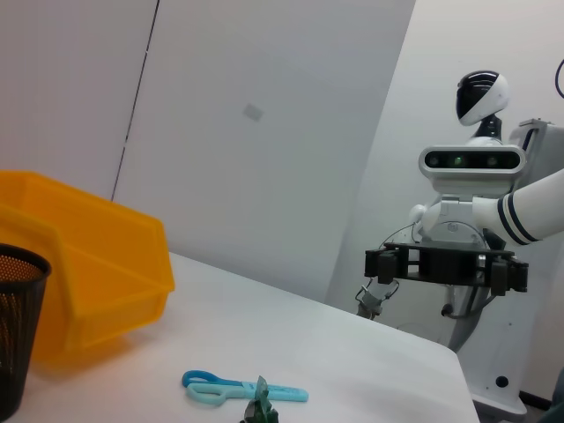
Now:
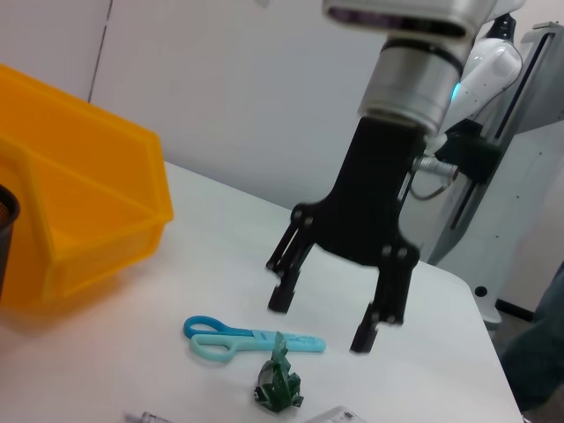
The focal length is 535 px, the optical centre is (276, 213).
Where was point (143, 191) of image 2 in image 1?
[149, 267]
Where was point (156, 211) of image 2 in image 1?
[160, 283]
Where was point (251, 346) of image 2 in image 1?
[240, 394]
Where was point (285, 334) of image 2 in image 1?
[270, 384]
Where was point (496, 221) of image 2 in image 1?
[507, 309]
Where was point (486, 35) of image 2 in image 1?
[475, 135]
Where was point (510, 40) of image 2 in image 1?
[498, 137]
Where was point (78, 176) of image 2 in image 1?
[98, 259]
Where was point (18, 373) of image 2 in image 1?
[45, 407]
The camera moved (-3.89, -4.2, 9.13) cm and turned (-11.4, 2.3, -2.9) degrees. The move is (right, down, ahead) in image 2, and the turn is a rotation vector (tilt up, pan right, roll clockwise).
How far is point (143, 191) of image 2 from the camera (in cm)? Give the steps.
In image 1: (149, 267)
Lens distortion: small
Without the rotation = (149, 267) rotated by (11.4, -2.3, 2.9) degrees = (126, 153)
Shift in y = 153 − 191 = -38 px
Pixels from centre = 153 − 213 = -60 px
Depth = (focal length × move down − pixels from centre × move ahead) / shift = (535 × (-4.2) − (-60) × 9.13) / (-38) = (-2247 − (-547.8)) / (-38) = -1699.2 / (-38) = 44.7 cm
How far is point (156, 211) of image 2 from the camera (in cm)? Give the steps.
In image 1: (160, 283)
Lens distortion: small
Without the rotation = (160, 283) rotated by (11.4, -2.3, 2.9) degrees = (137, 170)
Shift in y = 170 − 211 = -41 px
Pixels from centre = 170 − 213 = -43 px
Depth = (focal length × move down − pixels from centre × move ahead) / shift = (535 × (-4.2) − (-43) × 9.13) / (-41) = (-2247 − (-392.59)) / (-41) = -1854.41 / (-41) = 45.2 cm
